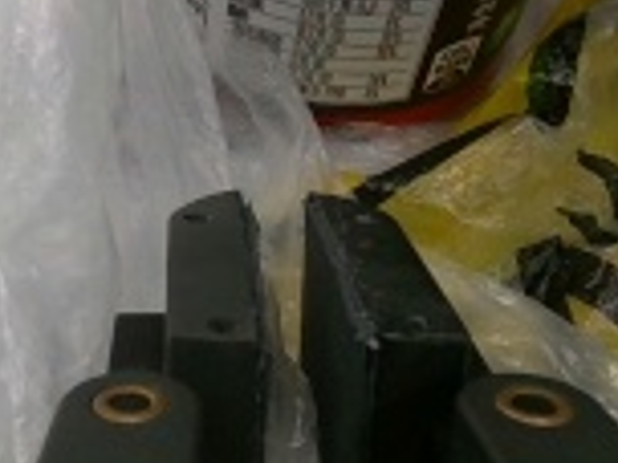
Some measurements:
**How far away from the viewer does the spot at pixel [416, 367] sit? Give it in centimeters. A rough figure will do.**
It's roughly 7 centimeters from the lens.

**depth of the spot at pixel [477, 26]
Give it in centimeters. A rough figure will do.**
11 centimeters.

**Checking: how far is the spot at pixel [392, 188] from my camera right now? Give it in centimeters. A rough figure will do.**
I'd say 12 centimeters.

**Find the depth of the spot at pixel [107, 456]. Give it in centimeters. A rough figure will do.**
Roughly 6 centimeters.

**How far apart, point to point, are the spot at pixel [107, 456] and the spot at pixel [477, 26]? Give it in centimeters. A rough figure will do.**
Close to 7 centimeters.

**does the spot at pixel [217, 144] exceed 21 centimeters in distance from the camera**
No.

